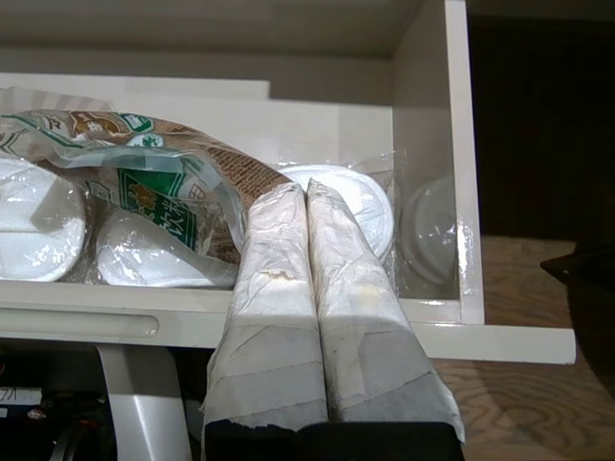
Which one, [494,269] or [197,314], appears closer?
[197,314]

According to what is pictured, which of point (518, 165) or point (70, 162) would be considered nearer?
point (70, 162)

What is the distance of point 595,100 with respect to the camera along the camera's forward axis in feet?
3.167

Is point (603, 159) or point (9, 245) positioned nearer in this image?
point (9, 245)

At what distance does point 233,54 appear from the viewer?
1.596 feet

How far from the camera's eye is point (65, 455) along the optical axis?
53.4cm

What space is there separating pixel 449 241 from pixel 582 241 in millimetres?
713

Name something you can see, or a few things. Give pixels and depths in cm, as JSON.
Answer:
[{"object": "slippery food bag", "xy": [146, 174], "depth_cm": 27.5}]

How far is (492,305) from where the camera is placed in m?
0.871

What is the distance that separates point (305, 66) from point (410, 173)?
17.1 cm

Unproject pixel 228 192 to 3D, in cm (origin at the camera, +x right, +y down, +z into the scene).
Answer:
(-4.3, -2.0, 24.9)

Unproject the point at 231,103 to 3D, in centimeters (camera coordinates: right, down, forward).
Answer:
(-7.8, -13.0, 47.3)

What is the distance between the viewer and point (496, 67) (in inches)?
37.89

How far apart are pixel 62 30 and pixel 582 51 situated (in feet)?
3.185

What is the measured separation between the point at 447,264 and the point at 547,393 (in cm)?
67.6

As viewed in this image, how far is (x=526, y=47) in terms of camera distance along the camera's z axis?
0.977 metres

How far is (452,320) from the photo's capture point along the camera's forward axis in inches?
11.93

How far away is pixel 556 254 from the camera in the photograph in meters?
0.899
